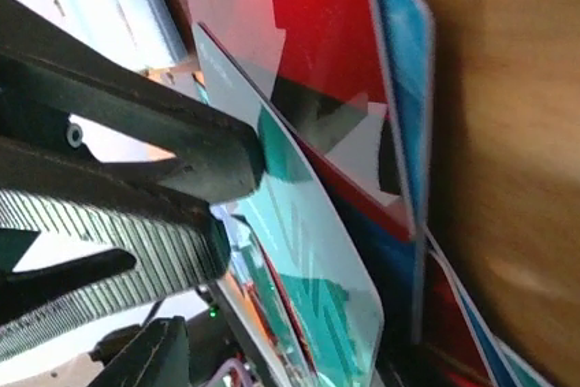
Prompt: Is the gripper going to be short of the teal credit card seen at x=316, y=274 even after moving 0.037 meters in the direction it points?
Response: no

